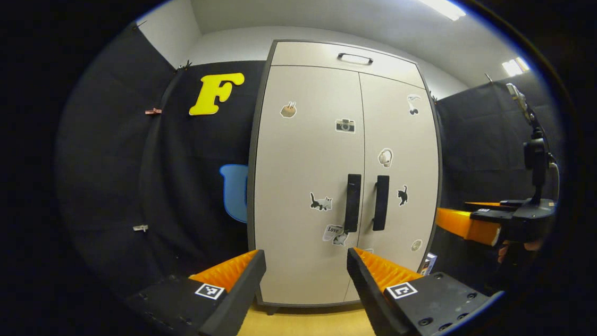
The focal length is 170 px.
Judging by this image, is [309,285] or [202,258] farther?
[202,258]

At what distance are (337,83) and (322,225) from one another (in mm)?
416

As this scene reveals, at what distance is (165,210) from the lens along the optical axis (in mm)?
668

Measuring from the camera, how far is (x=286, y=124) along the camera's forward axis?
386 mm

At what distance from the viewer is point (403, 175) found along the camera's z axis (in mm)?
380

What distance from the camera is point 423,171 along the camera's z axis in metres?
0.38

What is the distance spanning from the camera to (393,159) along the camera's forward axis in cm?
38.4

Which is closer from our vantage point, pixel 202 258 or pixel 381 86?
pixel 381 86

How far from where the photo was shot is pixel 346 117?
0.39m

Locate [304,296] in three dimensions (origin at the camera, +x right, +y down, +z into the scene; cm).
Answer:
(1.4, 42.8, 36.2)

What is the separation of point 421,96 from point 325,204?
48.2 centimetres

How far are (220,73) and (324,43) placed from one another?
2.207 feet

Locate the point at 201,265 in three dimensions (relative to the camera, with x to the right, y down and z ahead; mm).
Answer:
(-556, 618, 693)

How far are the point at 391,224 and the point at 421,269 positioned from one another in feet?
0.80

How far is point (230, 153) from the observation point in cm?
75.6

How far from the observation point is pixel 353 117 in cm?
39.2

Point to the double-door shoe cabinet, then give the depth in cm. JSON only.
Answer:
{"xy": [337, 190], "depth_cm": 37.6}

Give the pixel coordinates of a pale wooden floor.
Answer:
[305,334]
